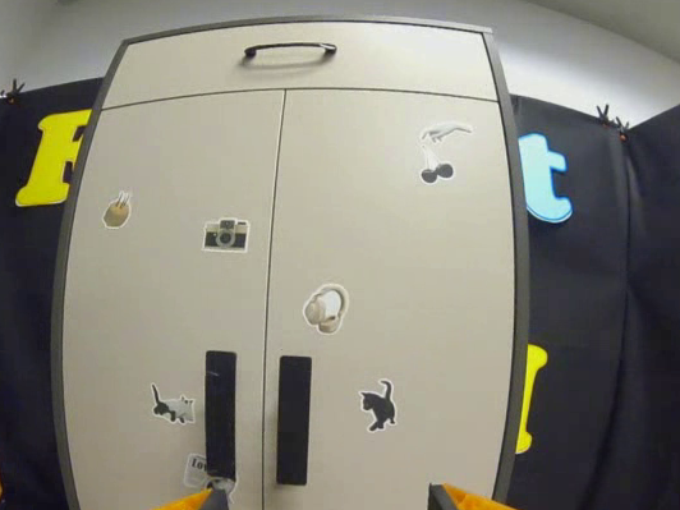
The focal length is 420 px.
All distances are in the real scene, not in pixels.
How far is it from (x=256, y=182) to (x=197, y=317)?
0.581 ft

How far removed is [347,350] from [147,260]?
0.248 m

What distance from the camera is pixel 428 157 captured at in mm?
441

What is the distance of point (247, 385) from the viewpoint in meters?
0.389

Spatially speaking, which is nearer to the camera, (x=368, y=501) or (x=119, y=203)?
(x=368, y=501)

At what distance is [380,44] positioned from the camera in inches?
19.37

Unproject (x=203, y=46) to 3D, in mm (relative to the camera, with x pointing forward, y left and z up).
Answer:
(500, 188, 348)

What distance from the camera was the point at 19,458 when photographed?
60.6 centimetres

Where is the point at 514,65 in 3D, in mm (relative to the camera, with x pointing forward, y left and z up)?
(1058, -528, 674)

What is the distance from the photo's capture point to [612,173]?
38.38 inches

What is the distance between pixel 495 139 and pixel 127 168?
0.444m

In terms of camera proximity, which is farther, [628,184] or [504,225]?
[628,184]

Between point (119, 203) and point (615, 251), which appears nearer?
point (119, 203)

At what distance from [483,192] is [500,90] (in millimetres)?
172

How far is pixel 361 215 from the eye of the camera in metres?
0.426

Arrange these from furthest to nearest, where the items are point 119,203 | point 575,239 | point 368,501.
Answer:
point 575,239
point 119,203
point 368,501

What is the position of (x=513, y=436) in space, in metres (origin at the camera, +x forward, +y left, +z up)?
(0.371, -0.189, -0.213)

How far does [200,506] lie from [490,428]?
348 millimetres

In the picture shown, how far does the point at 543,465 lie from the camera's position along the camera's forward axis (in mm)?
806

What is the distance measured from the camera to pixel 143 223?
43.7 cm

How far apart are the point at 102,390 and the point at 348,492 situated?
1.028 feet

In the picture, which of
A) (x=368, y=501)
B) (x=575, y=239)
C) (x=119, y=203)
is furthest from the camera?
(x=575, y=239)

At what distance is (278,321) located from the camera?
40.2cm
